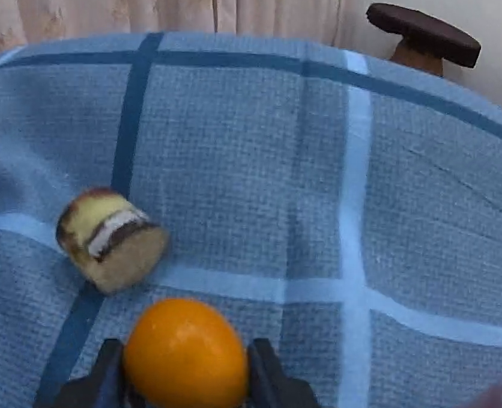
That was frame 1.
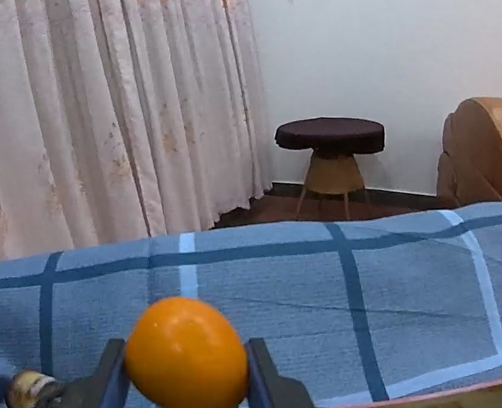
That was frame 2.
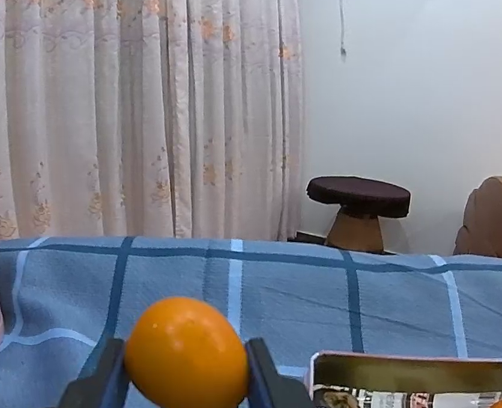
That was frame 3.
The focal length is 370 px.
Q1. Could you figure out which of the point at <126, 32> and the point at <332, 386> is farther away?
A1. The point at <126, 32>

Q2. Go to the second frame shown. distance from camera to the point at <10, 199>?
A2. 92.5 cm

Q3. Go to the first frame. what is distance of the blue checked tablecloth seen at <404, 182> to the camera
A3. 15.5 cm

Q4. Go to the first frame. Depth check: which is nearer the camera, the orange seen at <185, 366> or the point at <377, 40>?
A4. The orange seen at <185, 366>

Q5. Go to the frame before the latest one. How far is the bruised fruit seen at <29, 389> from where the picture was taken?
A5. 16.0 cm

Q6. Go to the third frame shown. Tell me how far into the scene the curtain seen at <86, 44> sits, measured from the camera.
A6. 103.7 cm

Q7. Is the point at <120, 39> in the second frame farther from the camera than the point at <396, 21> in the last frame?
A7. No

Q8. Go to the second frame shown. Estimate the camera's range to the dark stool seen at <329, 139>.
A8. 185.9 cm

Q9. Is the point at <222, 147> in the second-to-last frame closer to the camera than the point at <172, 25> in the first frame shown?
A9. No

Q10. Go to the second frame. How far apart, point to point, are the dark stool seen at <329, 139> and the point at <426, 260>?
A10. 168.8 cm

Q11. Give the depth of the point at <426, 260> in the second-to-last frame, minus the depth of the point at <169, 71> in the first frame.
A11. 6.9 cm

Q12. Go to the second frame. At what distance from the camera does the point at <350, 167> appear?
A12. 199.7 cm

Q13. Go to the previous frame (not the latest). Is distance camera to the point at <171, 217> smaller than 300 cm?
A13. Yes

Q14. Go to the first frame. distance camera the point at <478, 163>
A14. 15.7 cm

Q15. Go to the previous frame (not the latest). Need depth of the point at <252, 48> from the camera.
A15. 227.7 cm

